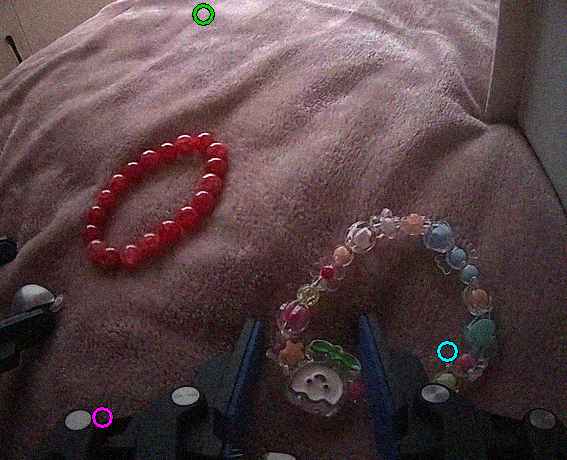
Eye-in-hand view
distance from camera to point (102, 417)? 0.102 meters
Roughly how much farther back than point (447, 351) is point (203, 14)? 0.151 meters
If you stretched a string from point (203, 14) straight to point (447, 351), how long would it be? 0.288 meters
